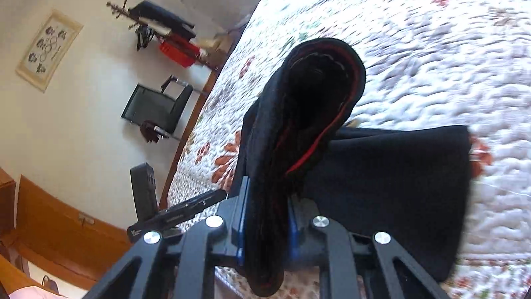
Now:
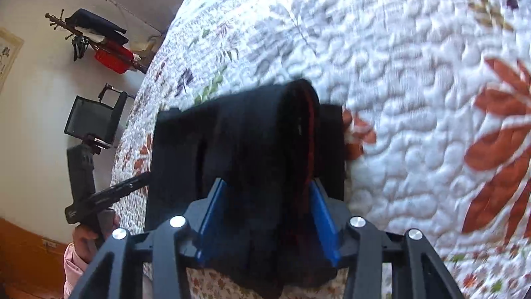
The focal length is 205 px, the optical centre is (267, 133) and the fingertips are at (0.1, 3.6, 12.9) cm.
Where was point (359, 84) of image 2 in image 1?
[479, 113]
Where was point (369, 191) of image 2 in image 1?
[483, 203]
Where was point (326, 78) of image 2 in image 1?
[453, 104]
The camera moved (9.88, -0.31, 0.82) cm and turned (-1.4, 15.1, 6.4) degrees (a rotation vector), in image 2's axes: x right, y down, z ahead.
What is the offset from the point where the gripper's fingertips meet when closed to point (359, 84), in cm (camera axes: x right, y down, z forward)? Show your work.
In image 1: (479, 113)
Lens distortion: too large to triangulate
Depth by eye ≈ 16.9 cm
Right of the camera ≈ 8.4 cm
Down from the camera ≈ -4.5 cm
Offset = (right, down, depth) - fingertips = (8.4, -4.5, 16.9) - (0.1, 3.6, 12.9) = (8.3, -8.1, 4.0) cm
If I closed now, would that point be between the fingertips? no
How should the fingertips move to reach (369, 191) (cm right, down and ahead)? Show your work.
In image 1: (483, 203)
Lens distortion: too large to triangulate
Depth by eye ≈ 14.0 cm
Right of the camera ≈ 7.9 cm
Down from the camera ≈ 4.4 cm
Offset = (right, down, depth) - fingertips = (7.9, 4.4, 14.0) - (0.1, 3.6, 12.9) = (7.8, 0.8, 1.1) cm
If I closed now, would that point be between the fingertips? no
